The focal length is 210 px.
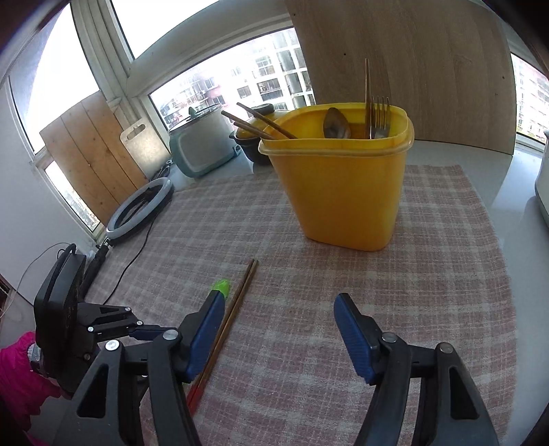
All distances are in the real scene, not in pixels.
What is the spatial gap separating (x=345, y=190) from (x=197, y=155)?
434 millimetres

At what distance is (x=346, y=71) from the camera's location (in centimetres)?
32.4

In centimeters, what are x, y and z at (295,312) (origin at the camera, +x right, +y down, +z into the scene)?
(2.0, 7.8, 21.4)

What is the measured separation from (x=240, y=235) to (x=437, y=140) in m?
0.48

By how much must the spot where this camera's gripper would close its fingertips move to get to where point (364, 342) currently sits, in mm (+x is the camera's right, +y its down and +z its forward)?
(35, 5, -57)

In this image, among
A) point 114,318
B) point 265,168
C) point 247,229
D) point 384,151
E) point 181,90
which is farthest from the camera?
point 181,90

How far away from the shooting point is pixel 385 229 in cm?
19.9

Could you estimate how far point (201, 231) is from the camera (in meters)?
0.36

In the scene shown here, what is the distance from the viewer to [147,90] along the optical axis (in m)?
0.52

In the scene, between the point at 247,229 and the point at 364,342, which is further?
the point at 247,229

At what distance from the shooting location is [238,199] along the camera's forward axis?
0.39 m

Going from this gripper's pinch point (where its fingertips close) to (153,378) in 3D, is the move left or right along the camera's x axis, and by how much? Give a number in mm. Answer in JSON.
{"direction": "left", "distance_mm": 41}

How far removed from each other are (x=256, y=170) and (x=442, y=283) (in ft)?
1.34

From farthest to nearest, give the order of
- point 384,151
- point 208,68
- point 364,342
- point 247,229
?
point 208,68, point 247,229, point 384,151, point 364,342

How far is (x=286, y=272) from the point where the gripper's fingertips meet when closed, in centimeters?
12.2

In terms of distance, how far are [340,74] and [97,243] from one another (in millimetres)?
826

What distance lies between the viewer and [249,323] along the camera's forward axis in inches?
8.69

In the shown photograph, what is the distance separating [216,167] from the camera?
0.53m

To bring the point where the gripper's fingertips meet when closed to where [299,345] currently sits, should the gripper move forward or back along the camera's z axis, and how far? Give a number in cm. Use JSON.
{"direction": "forward", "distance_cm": 5.9}

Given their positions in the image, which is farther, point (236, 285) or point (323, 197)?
point (236, 285)

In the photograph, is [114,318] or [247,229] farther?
[247,229]

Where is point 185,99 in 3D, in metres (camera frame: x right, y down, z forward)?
(-0.322, -0.496, 0.580)

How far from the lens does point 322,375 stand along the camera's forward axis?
0.16m

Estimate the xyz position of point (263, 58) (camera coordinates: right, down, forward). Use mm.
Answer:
(-36, -509, 433)

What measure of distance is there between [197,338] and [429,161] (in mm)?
447

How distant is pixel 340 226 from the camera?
0.711ft

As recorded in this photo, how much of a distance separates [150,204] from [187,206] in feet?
0.37
